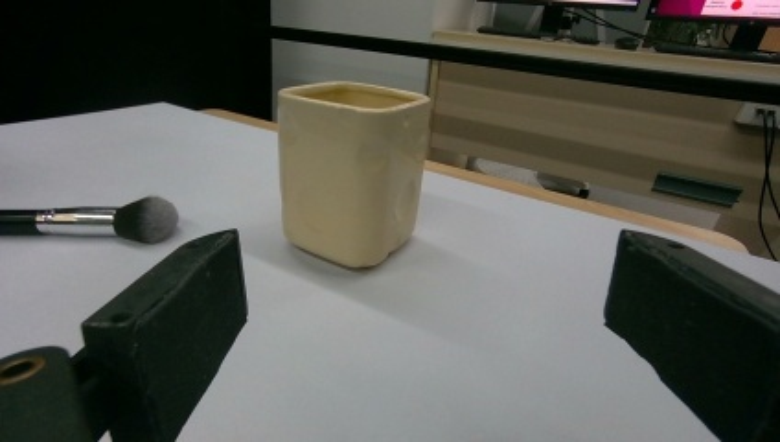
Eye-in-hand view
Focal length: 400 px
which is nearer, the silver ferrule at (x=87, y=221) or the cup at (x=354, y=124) cup
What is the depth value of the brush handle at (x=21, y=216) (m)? 0.273
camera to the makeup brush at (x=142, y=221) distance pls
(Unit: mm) 273
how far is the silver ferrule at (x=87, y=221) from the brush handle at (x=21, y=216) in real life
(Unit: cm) 4.2
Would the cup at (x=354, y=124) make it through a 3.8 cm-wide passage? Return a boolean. false
